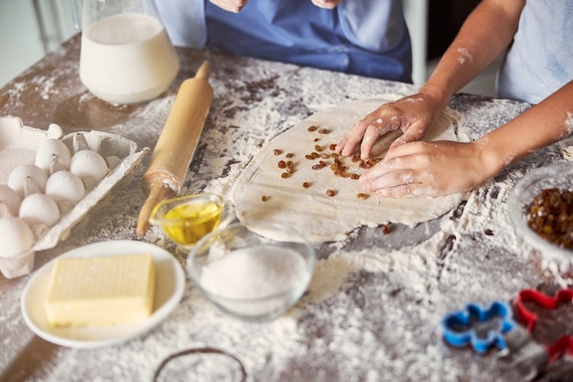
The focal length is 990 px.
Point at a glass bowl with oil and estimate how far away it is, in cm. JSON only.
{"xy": [191, 217], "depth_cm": 121.3}
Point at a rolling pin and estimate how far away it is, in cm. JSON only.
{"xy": [176, 144], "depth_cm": 134.6}
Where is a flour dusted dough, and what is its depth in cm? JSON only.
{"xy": [313, 199], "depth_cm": 129.3}
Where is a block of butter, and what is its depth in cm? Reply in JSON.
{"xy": [101, 290], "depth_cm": 109.3}
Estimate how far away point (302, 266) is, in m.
1.137
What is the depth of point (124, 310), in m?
1.090
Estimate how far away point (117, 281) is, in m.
1.103
